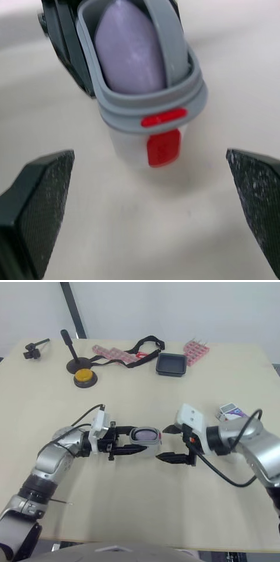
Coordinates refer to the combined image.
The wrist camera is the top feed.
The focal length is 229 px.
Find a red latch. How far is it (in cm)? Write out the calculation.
Pixel: (163, 146)
Edges: (147, 153), (179, 144)
Apparent size = √((179 − 147)² + (153 − 144)²) = 33 px
True size ≈ 1.8 cm
Depth = focal length × true size ÷ apparent size = 229 × 1.8 ÷ 33 = 12.5 cm
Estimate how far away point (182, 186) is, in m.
0.15
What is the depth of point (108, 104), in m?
0.10
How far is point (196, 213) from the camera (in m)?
0.14
